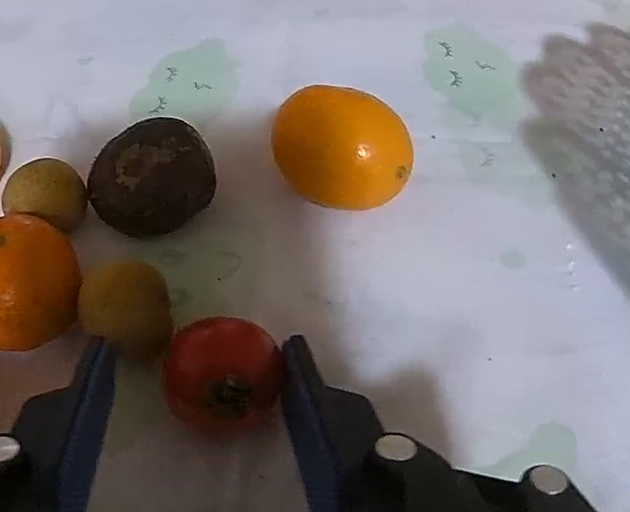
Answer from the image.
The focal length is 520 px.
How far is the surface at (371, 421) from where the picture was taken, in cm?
9.4 cm

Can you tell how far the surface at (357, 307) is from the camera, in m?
0.145 m

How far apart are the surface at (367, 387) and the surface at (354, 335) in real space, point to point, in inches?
0.6 in

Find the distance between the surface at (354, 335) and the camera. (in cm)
14.0 cm

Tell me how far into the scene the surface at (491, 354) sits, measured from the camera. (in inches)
5.3 in

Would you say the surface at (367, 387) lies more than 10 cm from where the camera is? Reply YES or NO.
YES

